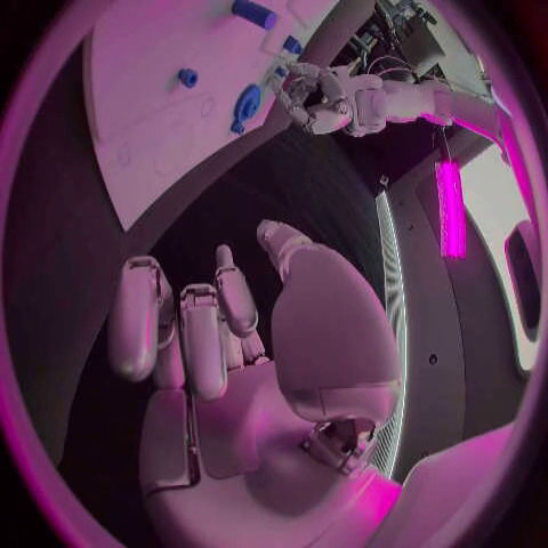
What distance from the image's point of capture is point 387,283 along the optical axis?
5.975ft

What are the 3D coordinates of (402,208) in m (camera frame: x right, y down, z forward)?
(2.146, -0.839, 1.871)

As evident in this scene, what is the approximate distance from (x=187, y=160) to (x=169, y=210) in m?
0.10

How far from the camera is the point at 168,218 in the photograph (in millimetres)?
257

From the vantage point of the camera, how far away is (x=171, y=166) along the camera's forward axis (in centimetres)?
16.4

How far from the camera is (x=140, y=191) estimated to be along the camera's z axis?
13.5 cm

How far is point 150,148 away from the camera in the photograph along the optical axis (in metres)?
0.11

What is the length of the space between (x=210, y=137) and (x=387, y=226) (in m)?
2.86

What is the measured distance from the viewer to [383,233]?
7.189 ft

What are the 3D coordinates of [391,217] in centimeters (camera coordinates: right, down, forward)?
(206.1, -75.7, 208.9)

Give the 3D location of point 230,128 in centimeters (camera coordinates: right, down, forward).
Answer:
(-7.5, -21.4, 23.1)

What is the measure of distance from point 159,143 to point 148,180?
0.04 meters

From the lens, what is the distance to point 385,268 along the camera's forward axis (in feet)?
6.38

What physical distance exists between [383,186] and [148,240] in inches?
136.30

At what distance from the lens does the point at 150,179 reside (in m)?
0.14

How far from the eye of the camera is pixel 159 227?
243 mm

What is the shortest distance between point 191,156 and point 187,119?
0.06m

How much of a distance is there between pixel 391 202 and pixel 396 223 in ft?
1.47
